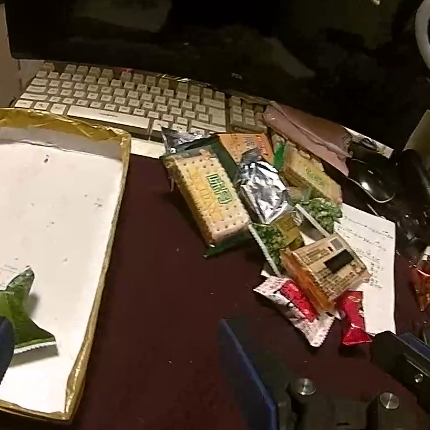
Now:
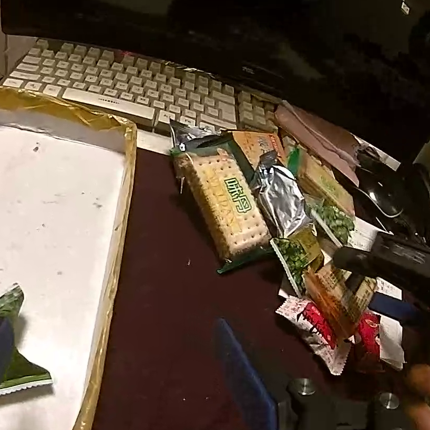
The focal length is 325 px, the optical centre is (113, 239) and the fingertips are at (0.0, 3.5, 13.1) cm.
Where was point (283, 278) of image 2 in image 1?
[264, 260]
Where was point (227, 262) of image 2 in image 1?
[210, 246]
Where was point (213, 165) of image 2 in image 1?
[196, 164]
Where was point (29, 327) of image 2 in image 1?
[38, 301]
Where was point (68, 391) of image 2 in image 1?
[69, 350]
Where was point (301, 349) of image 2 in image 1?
[281, 323]
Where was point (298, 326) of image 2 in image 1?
[275, 302]
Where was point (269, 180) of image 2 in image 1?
[250, 174]
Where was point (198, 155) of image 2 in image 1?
[183, 156]
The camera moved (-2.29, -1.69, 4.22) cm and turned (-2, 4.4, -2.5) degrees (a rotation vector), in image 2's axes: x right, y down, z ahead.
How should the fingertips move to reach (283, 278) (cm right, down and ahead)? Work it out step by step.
In image 1: (264, 260)
Lens distortion: too large to triangulate
Estimated depth ≈ 24.0 cm
Right of the camera ≈ 14.0 cm
Down from the camera ≈ 3.2 cm
From the fingertips = (right, down, depth) − fingertips = (14.0, 3.2, 24.0) − (0.0, 3.5, 13.1) = (14.0, -0.3, 10.9) cm
Would the fingertips close on that exact spot? no
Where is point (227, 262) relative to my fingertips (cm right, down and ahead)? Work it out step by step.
In image 1: (210, 246)
Lens distortion: small
Corrected for the turn = (210, 246) rotated by (2, -4.4, 2.5) degrees = (183, 238)
Disparity in x = 183 − 227 = -44 px
Pixels from centre = 183 − 113 = 70 px
Depth = (focal length × move right − pixels from centre × move ahead) / disparity = (325 × (-2.29) − 70 × 4.22) / (-44) = (-744.25 − 295.4) / (-44) = -1039.65 / (-44) = 23.6 cm
Right of the camera ≈ 8.7 cm
Down from the camera ≈ 1.7 cm
From the fingertips = (right, down, depth) − fingertips = (8.7, 1.7, 23.6) − (0.0, 3.5, 13.1) = (8.7, -1.8, 10.5) cm
Would the fingertips close on that exact spot? no
